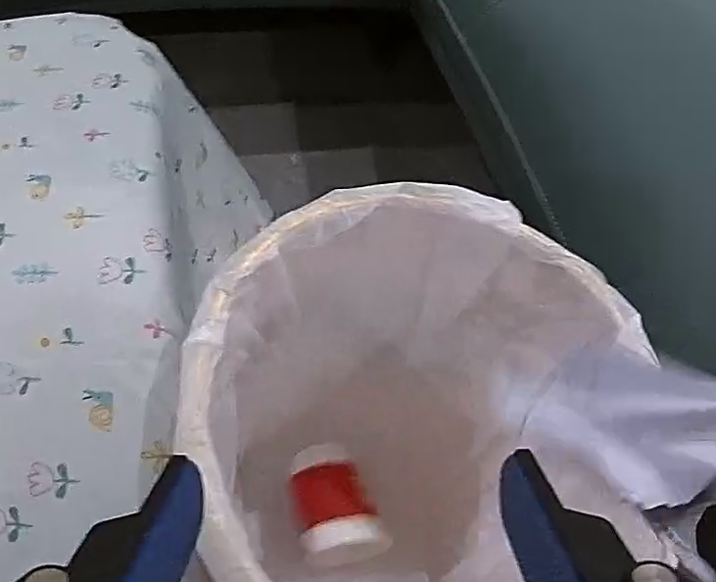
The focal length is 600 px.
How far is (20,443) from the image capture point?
0.229 m

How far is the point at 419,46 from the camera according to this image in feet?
3.880

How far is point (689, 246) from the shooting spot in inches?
19.53

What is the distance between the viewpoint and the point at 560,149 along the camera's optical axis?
0.576 m

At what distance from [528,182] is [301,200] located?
1.312 feet

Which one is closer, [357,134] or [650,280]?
[650,280]

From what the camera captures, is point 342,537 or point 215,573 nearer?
point 215,573

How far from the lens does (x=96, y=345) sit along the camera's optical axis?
0.860 feet

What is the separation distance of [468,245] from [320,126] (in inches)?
28.27

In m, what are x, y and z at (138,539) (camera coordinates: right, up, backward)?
(-0.036, -0.041, -0.089)

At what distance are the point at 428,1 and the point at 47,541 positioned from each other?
2.702ft

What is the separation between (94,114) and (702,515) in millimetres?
368

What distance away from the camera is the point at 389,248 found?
33.7 centimetres

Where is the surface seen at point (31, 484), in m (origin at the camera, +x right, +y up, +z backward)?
(-0.140, -0.082, -0.222)

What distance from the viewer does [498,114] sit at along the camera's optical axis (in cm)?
65.6

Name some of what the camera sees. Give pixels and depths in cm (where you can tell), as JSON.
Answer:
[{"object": "crumpled paper", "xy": [670, 422]}, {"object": "white-lined trash bin", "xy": [239, 295], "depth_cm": 26.4}, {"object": "flowered tablecloth", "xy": [33, 256], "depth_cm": 27.8}]

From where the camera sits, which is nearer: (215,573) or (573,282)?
(215,573)

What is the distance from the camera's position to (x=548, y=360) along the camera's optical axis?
1.186 feet
